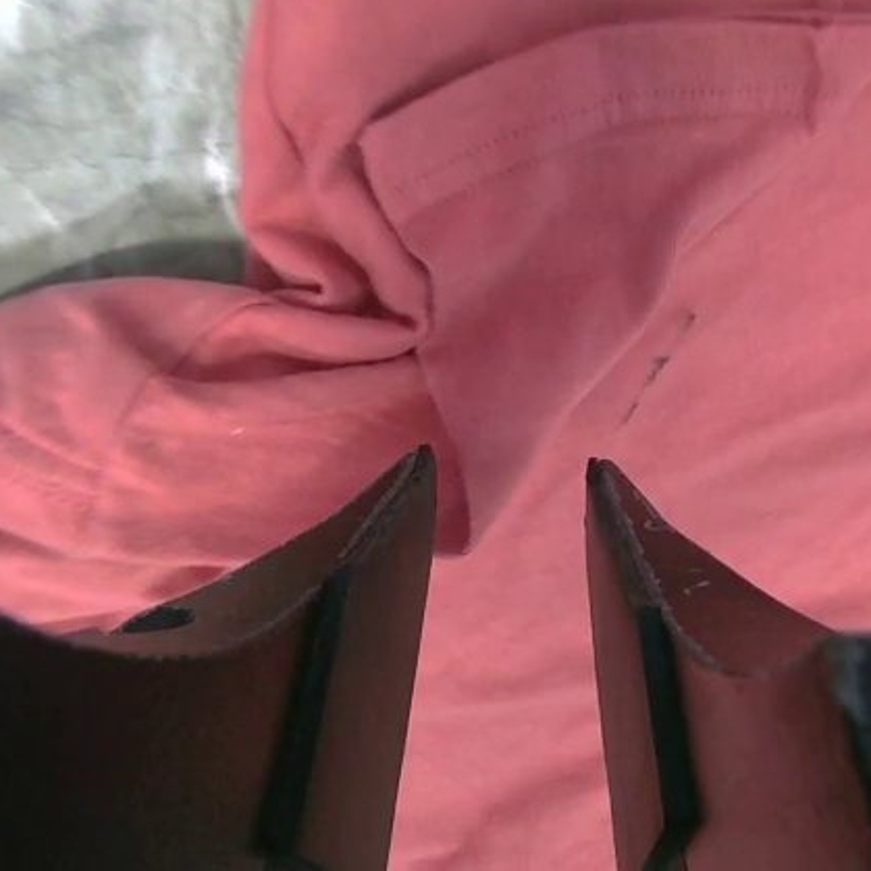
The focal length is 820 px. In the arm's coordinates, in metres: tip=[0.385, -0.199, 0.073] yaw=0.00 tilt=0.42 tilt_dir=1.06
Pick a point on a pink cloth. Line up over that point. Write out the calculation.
Pink cloth: pixel (630, 173)
Spot straight below the gripper: (489, 404)
Error right in the image ≈ 0.035 m
Error up in the image ≈ 0.041 m
Image right, in the arm's axes = (cos(yaw), sin(yaw)) = (cos(0.00), sin(0.00)) = (1.000, 0.000)
Image up, in the arm's axes = (-sin(yaw), cos(yaw)) = (0.000, 1.000)
Move = error right × image right + error up × image up = 0.035 × (1.000, 0.000) + 0.041 × (0.000, 1.000) = (0.035, 0.041) m
Goal = tip + move = (0.385, -0.199) + (0.035, 0.041) = (0.420, -0.158) m
Length of the move = √(0.035² + 0.041²) = 0.054 m
Lined up before moving (within 0.02 m)? 0.054 ≥ 0.02, so no
